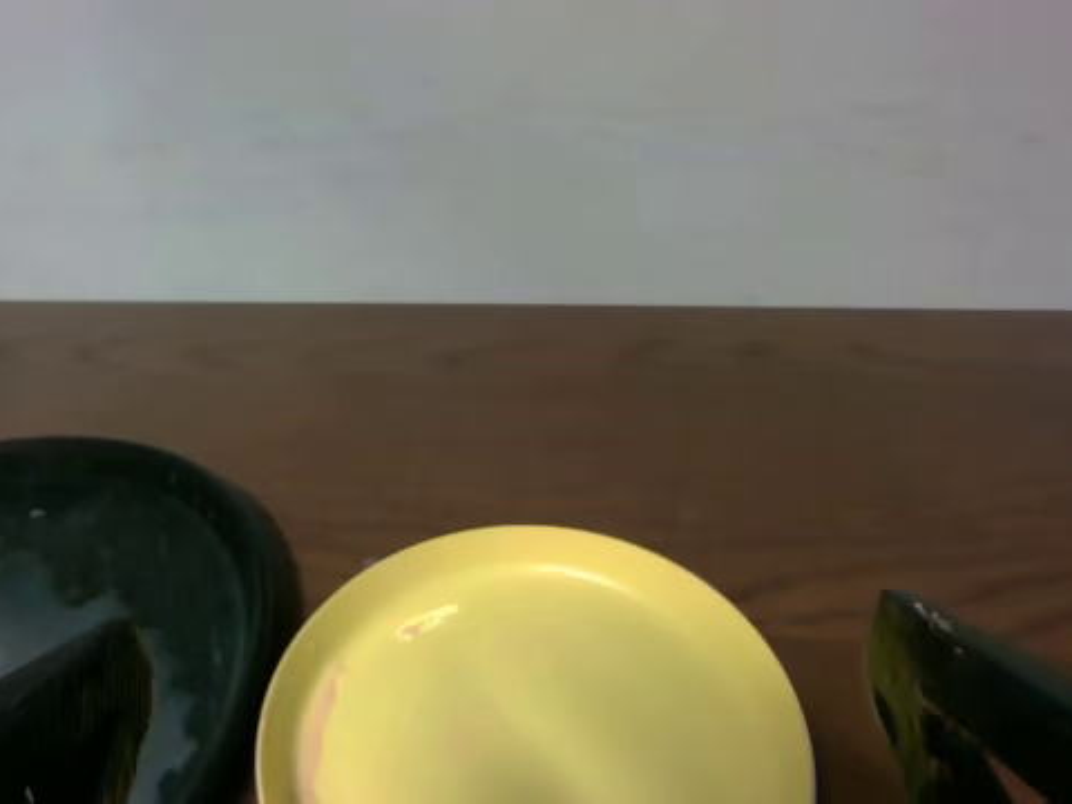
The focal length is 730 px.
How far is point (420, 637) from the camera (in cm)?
30.4
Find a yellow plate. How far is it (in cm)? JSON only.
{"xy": [525, 668], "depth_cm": 29.1}
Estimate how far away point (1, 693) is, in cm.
7.2
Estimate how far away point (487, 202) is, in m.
0.59
